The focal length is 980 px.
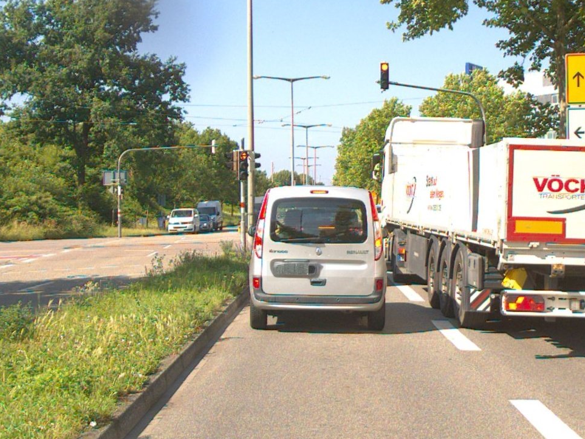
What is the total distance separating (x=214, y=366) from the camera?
9.54 meters

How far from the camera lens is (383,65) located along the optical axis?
31.4 meters

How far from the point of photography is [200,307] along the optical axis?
11.6 metres

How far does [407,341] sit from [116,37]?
2842 inches

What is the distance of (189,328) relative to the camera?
1069cm

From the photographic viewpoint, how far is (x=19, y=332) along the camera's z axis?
31.5ft

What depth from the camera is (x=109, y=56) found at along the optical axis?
76.9 meters

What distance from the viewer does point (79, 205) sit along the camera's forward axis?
70.8 m

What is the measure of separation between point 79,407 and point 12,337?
3514mm

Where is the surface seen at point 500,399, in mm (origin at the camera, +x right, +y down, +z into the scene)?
(1692, 1388, 7924)

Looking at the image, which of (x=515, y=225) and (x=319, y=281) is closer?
(x=515, y=225)

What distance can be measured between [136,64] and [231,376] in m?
73.4

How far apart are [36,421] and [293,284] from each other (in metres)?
6.45

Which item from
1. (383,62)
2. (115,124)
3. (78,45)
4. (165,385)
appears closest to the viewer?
(165,385)

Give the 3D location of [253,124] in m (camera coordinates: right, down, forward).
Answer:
(-1.27, -2.93, 31.65)

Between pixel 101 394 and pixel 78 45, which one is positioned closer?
pixel 101 394

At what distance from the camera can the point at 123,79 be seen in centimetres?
7704

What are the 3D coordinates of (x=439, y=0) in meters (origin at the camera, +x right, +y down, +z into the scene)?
(3.86, -5.50, 25.62)

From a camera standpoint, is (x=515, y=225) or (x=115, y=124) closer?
(x=515, y=225)

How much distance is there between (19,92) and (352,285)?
70.2 metres

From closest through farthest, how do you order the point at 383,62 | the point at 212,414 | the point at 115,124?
1. the point at 212,414
2. the point at 383,62
3. the point at 115,124

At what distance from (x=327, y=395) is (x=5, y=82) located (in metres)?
72.3

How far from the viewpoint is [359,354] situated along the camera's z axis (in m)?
10.4
